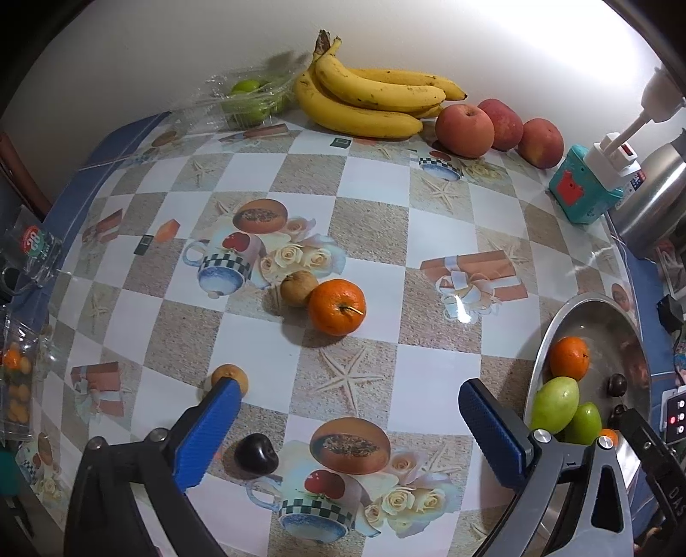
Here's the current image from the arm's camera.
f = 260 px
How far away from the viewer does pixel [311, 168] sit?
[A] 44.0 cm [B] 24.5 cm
B
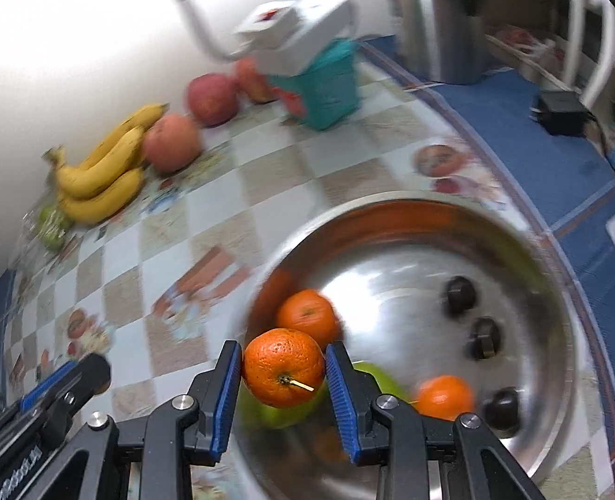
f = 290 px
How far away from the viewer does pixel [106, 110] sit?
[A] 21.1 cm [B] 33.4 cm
B
